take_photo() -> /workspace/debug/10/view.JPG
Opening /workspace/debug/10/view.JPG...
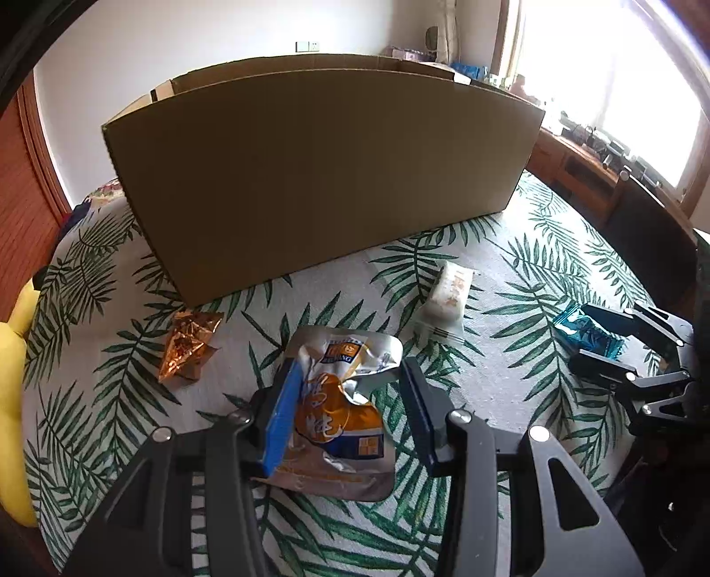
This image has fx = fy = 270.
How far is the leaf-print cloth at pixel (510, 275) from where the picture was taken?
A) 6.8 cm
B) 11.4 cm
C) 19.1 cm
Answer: C
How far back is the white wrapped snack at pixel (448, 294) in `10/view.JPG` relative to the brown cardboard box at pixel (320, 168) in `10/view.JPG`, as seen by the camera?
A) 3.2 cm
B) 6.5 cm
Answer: A
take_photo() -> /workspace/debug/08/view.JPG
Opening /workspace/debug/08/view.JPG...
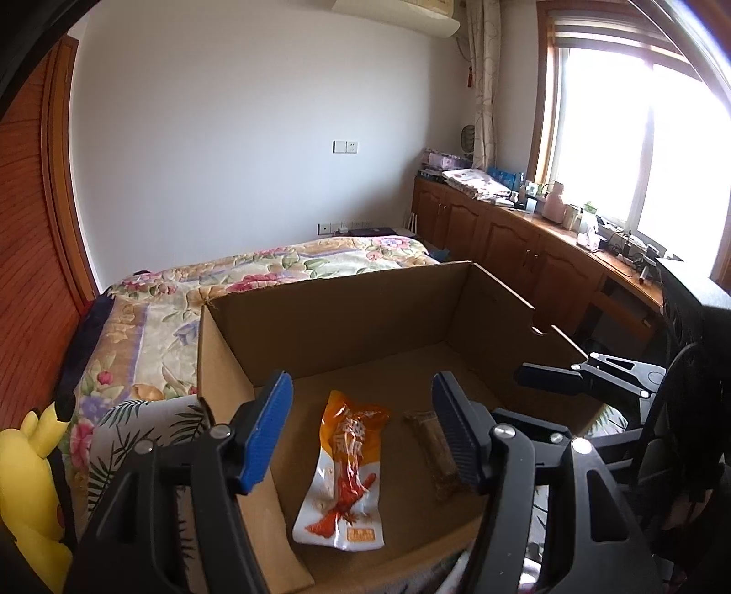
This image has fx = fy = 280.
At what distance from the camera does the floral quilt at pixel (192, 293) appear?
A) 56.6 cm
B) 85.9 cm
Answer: B
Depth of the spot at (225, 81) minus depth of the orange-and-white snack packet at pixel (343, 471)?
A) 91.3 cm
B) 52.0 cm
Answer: A
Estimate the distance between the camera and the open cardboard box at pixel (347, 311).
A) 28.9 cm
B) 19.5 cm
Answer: A
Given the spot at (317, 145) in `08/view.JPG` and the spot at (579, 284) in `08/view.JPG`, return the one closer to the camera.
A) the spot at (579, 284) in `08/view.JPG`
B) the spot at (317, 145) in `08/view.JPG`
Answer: A
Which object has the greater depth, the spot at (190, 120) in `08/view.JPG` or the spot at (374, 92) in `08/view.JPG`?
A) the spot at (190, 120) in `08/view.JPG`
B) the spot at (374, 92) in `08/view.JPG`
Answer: B
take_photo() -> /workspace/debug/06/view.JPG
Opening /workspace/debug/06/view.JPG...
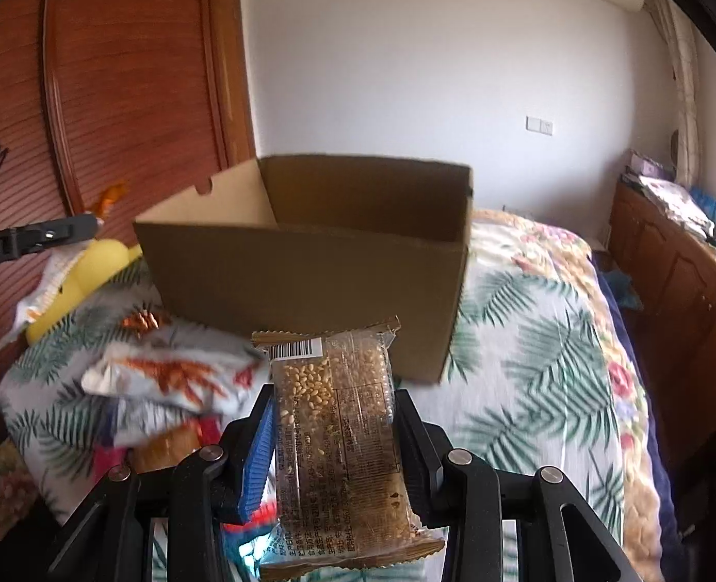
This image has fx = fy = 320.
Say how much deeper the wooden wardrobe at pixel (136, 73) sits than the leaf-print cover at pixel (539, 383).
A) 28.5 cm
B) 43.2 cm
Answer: B
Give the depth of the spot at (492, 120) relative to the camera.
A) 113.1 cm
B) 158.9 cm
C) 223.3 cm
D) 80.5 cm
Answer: B
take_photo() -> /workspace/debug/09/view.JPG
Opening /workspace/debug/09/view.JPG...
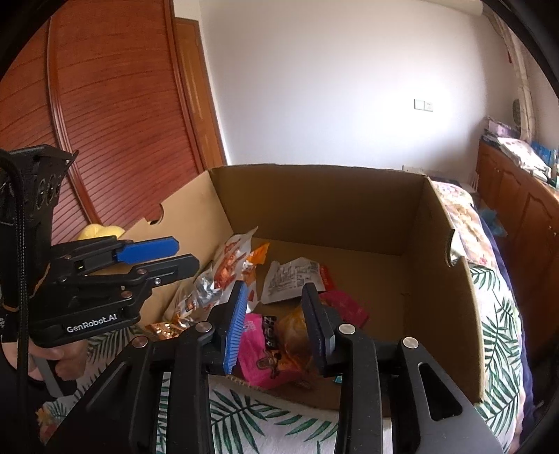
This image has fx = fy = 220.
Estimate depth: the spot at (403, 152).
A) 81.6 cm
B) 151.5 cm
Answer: B
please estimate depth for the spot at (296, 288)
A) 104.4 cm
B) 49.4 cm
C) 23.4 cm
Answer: C
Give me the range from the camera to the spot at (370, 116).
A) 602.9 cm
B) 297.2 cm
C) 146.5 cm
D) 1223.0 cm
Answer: C
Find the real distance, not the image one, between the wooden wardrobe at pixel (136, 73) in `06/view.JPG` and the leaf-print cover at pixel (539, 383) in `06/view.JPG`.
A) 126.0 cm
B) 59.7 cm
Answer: A
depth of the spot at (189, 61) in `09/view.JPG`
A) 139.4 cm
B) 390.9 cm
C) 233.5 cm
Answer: A
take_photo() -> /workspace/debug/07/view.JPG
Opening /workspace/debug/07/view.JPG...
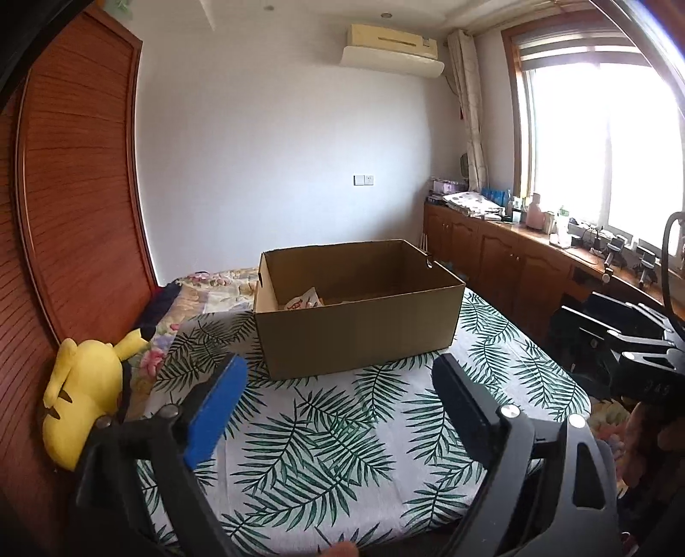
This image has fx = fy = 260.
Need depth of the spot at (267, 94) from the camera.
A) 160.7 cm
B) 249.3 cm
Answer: A
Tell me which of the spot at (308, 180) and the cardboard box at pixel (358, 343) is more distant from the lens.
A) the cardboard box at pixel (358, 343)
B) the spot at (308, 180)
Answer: B
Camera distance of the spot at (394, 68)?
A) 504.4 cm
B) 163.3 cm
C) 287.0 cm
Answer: B
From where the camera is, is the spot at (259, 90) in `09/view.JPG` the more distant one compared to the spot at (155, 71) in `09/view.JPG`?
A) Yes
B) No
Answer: A
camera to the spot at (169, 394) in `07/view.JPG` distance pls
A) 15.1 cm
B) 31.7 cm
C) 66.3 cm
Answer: B
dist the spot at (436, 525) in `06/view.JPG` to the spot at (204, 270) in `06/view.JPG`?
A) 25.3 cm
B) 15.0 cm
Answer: A
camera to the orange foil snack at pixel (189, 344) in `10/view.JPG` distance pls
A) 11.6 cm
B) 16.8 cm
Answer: A
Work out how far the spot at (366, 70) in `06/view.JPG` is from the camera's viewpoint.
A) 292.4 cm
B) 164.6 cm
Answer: B
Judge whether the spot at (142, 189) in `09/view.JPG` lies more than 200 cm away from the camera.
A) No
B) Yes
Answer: A
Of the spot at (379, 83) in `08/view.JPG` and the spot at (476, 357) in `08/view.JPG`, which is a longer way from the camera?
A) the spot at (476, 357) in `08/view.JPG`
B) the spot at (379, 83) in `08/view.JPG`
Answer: B
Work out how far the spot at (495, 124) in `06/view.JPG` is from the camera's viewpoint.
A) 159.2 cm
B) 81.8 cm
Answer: A
